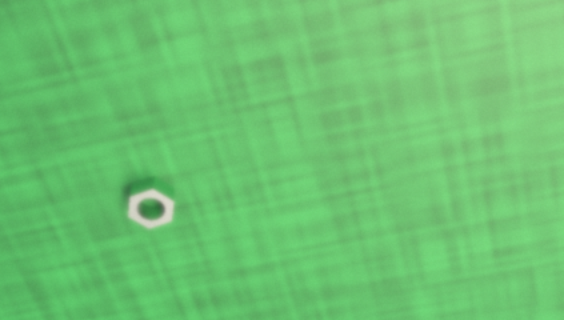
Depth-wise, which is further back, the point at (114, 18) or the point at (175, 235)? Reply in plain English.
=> As for the point at (114, 18) and the point at (175, 235), the farther away is the point at (175, 235).
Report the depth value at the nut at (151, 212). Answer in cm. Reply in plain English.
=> Seen from the camera, the nut at (151, 212) lies at a depth of 39.7 cm.
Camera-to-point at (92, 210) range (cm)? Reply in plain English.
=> Relative to the camera, the point at (92, 210) sits at a depth of 40.0 cm.
